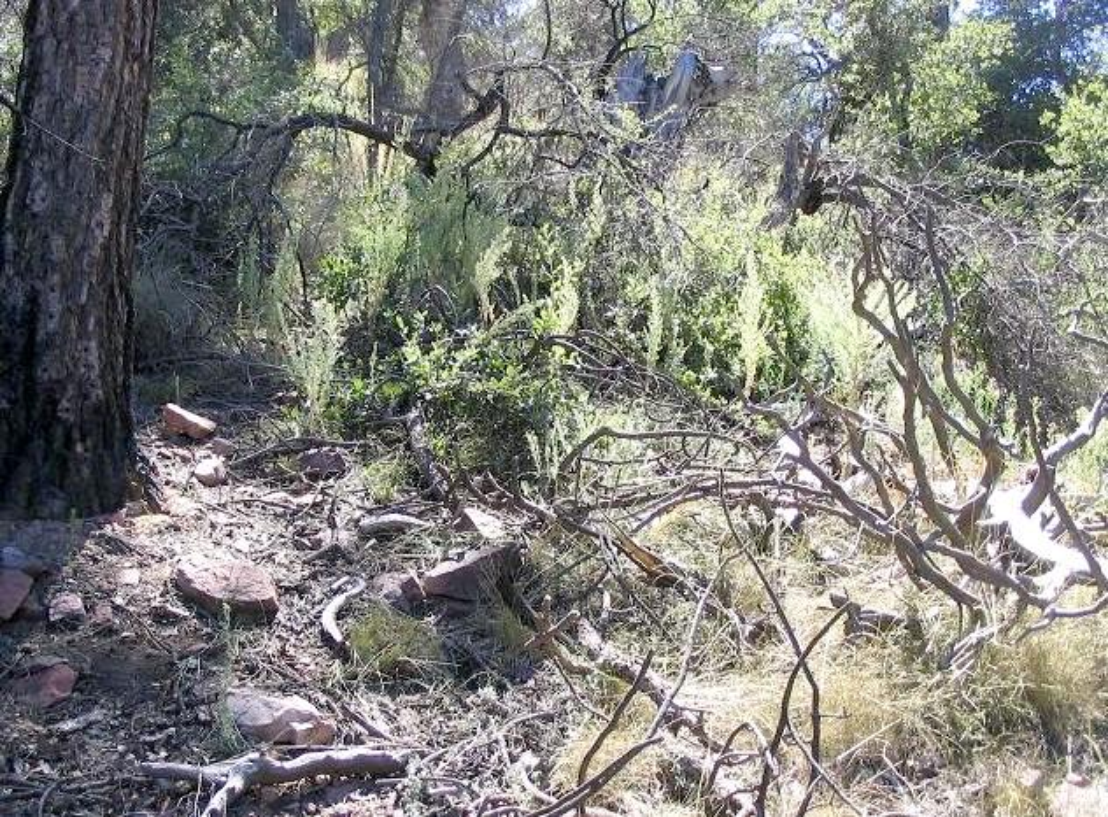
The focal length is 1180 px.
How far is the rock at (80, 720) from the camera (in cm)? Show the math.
Endpoints: (53, 733), (107, 711)
True size ~ 12.9 cm
Size in pixels = sqrt((107 - 53)**2 + (733 - 711)**2) = 58 px
Distance from the camera = focal length * true size / size in pixels = 1180 * 12.9 / 58 = 262.4 cm
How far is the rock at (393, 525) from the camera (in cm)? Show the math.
Endpoints: (357, 530), (427, 522)
True size ~ 21.9 cm
Size in pixels = sqrt((427 - 357)**2 + (530 - 522)**2) = 70 px
Distance from the camera = focal length * true size / size in pixels = 1180 * 21.9 / 70 = 369.2 cm
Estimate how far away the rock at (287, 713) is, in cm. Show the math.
Endpoints: (227, 711), (336, 728)
True size ~ 25.1 cm
Size in pixels = sqrt((336 - 227)**2 + (728 - 711)**2) = 110 px
Distance from the camera = focal length * true size / size in pixels = 1180 * 25.1 / 110 = 269.3 cm
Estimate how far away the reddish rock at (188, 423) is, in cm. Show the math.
Endpoints: (160, 410), (214, 434)
True size ~ 21.2 cm
Size in pixels = sqrt((214 - 160)**2 + (434 - 410)**2) = 59 px
Distance from the camera = focal length * true size / size in pixels = 1180 * 21.2 / 59 = 424.0 cm
